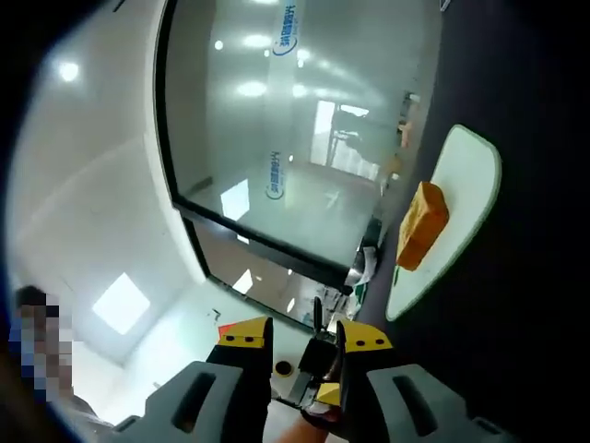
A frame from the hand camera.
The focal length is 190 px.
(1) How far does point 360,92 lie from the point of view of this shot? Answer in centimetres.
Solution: Around 52.5 centimetres.
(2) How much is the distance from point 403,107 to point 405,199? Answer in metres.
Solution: ~0.314 metres
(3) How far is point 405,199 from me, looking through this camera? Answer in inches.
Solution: I'd say 21.8 inches.
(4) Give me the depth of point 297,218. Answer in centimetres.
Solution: The depth is 96.0 centimetres.
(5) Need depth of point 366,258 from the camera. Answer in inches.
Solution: Approximately 24.0 inches.
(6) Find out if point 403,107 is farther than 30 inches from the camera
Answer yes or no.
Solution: no
